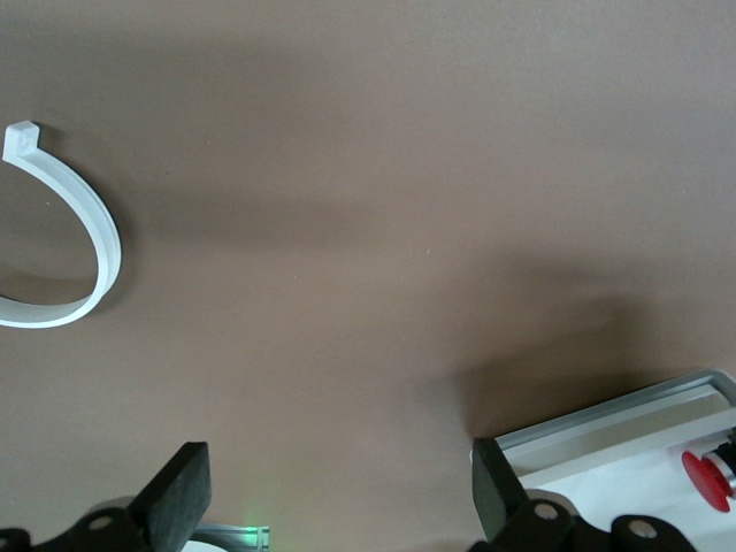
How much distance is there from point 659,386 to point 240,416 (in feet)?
1.421

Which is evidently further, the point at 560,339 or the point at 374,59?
the point at 560,339

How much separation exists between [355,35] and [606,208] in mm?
236

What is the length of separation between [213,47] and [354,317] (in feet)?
0.769

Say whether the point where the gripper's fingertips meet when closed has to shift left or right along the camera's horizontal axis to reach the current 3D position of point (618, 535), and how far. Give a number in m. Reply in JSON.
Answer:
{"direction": "right", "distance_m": 0.064}

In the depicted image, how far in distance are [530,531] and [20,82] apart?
0.383 m

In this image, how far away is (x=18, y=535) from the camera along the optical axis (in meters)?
0.098

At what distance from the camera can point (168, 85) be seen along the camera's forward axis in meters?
0.300

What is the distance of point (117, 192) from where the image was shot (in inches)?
13.19

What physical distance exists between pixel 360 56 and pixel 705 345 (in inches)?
16.66

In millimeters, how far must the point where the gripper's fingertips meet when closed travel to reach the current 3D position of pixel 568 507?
82

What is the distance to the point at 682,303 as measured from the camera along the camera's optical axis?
0.410 meters

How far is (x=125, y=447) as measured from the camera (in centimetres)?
47.3

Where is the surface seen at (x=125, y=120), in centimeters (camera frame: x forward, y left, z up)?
(30.9, 17.2, 11.3)

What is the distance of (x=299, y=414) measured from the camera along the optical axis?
0.459 m

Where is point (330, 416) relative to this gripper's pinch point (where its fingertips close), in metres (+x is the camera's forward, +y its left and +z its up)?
(0.298, 0.032, -0.079)

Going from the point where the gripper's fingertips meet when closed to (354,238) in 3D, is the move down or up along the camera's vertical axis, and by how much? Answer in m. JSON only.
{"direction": "up", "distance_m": 0.097}

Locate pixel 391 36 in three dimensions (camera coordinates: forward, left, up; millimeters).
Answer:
(291, -13, 161)

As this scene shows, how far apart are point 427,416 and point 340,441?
97 millimetres

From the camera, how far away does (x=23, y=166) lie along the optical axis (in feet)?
0.991

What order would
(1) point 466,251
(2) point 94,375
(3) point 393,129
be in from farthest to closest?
(2) point 94,375 > (1) point 466,251 > (3) point 393,129

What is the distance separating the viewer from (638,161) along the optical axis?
1.117 feet

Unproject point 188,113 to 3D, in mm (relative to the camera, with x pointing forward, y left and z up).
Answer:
(309, 128, 117)

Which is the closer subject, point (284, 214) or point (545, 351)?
point (284, 214)

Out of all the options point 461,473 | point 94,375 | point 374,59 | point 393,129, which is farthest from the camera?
point 461,473

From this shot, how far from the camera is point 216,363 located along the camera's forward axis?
42.1 cm

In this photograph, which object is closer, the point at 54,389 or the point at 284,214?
the point at 284,214
